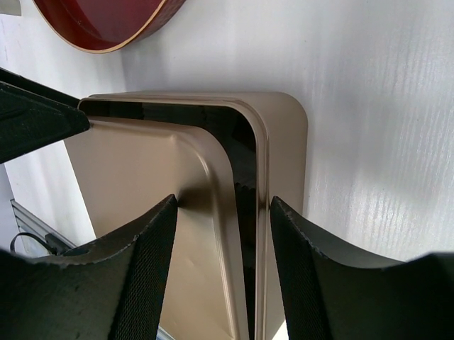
<question>How far do the arm's fingertips sit from the red plate @ (98, 26)?
(A) 13 centimetres
(B) 43 centimetres
(C) 24 centimetres
(D) 78 centimetres</question>
<answer>C</answer>
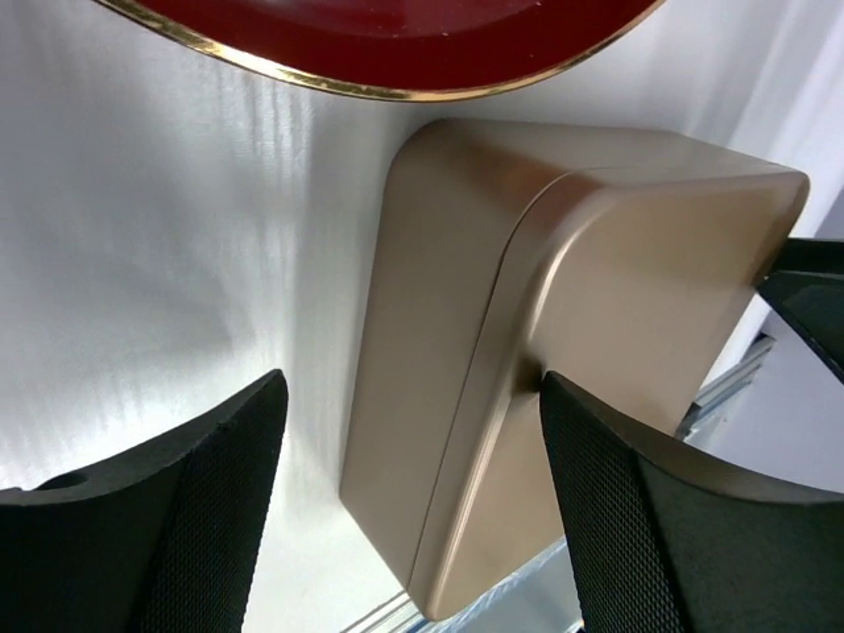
<question>How far do the arm's fingertips sit from the red plate @ (383, 49)?
(A) 9 centimetres
(B) 16 centimetres</question>
<answer>A</answer>
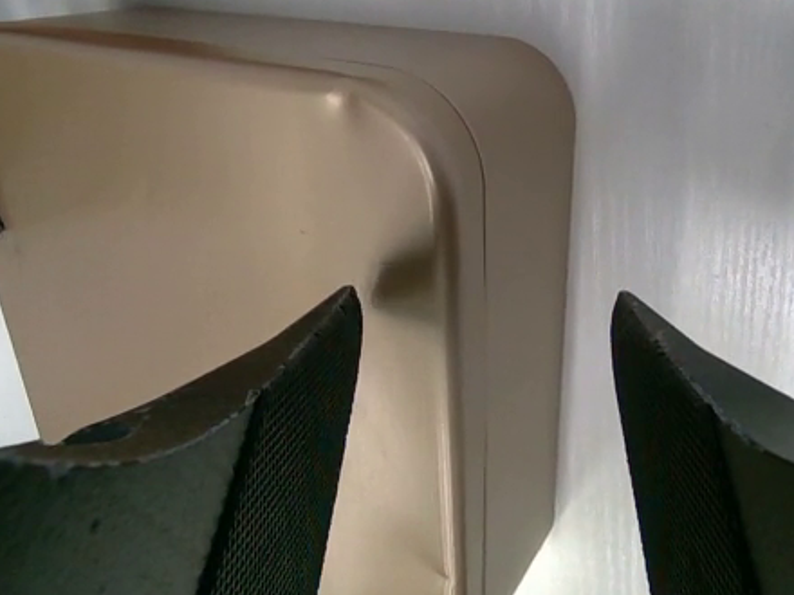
<question>How far do the arm's fingertips sit from the tan box @ (192, 175)?
(A) 13 centimetres
(B) 22 centimetres
(C) 4 centimetres
(D) 8 centimetres</question>
<answer>D</answer>
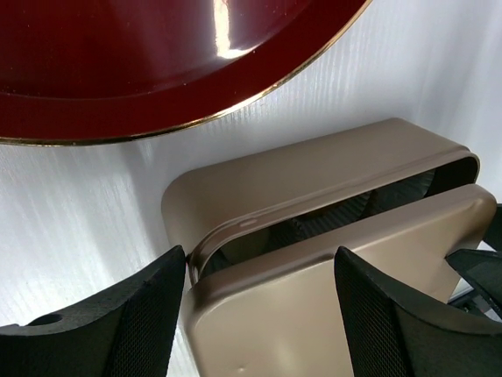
<question>How far do the arm's fingertips sit from the red plate @ (84, 72)?
(A) 5 centimetres
(B) 2 centimetres
(C) 10 centimetres
(D) 1 centimetre</question>
<answer>C</answer>
